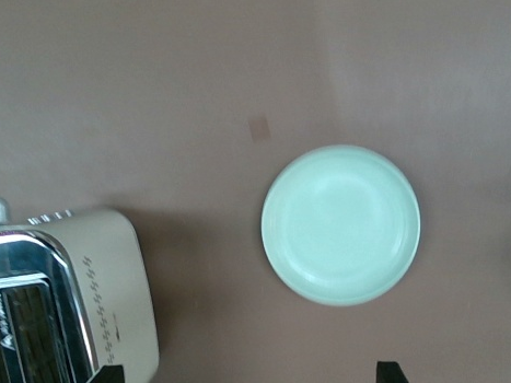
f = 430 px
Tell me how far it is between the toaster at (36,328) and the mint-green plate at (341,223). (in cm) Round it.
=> 36 centimeters
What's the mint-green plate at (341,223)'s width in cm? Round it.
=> 20 centimeters
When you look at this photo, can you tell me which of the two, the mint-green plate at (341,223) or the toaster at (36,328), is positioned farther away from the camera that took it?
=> the mint-green plate
